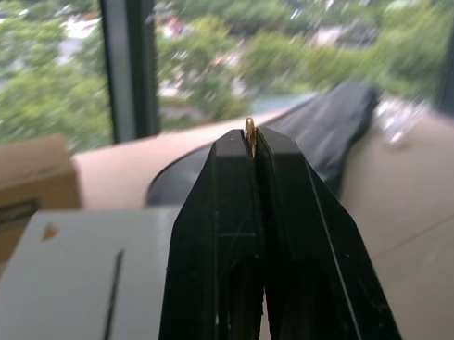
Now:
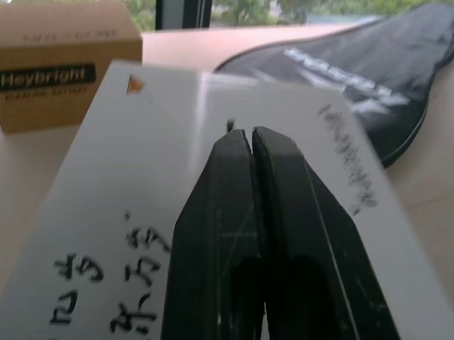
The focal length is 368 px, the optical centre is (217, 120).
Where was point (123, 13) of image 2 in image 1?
[62, 148]
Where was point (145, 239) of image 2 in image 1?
out of view
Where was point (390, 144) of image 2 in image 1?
hidden
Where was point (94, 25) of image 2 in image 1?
[35, 163]
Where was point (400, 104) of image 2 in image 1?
hidden
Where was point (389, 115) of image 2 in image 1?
hidden
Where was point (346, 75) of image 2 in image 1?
hidden
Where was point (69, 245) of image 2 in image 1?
out of view
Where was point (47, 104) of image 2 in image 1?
out of view
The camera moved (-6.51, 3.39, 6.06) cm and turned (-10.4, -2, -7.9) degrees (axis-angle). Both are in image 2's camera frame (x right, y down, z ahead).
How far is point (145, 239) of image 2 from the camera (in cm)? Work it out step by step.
In image 1: out of view, so can't triangulate
Depth ~ 10.7 cm
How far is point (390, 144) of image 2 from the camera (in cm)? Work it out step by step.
In image 1: hidden, so can't triangulate
Depth ~ 33.8 cm
